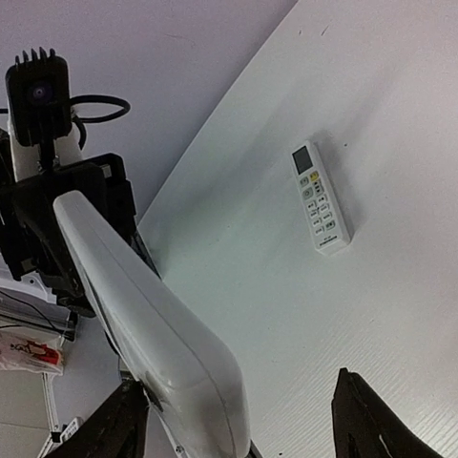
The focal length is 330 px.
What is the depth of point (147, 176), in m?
0.654
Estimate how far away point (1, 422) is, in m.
1.135
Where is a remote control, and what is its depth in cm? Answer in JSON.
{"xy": [325, 221], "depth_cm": 33.8}
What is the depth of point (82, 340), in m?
0.672
